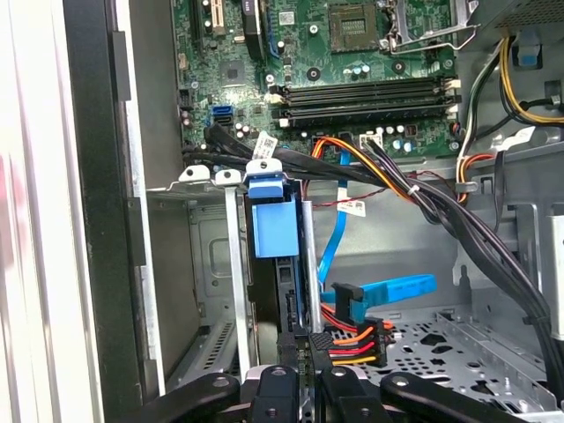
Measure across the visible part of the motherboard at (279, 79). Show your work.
Physical size ≈ 24.0 cm
Endpoints: (178, 79), (456, 79)
Size in the image = 456 - 178 = 278 px
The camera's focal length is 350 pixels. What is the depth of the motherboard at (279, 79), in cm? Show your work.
Depth = focal length * physical size / size in the image = 350 * 24.0 / 278 = 30.2 cm
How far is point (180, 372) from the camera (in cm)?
22.4
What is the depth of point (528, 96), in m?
0.31
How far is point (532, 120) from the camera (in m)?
0.27
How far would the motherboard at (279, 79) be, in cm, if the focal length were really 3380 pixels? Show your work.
Depth = focal length * physical size / size in the image = 3380 * 24.0 / 278 = 291.8 cm
